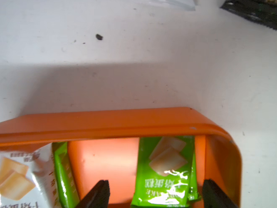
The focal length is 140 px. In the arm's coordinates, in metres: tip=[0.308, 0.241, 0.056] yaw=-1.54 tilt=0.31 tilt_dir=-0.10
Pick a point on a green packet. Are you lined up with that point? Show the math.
Green packet: pixel (162, 171)
Going straight down, the gripper lands at: (154, 167)
Error right in the image ≈ 0.007 m
Error up in the image ≈ -0.003 m
Image right, in the arm's axes = (cos(yaw), sin(yaw)) = (cos(-1.54), sin(-1.54)) = (0.031, -1.000)
Image up, in the arm's axes = (-sin(yaw), cos(yaw)) = (1.000, 0.031)
Move = error right × image right + error up × image up = 0.007 × (0.031, -1.000) + (-0.003) × (1.000, 0.031) = (-0.003, -0.007) m
Goal = tip + move = (0.308, 0.241) + (-0.003, -0.007) = (0.305, 0.234) m
Length of the move = √((-0.003)² + (-0.007)²) = 0.008 m
Lined up (within 0.02 m)? 0.008 < 0.02, so yes
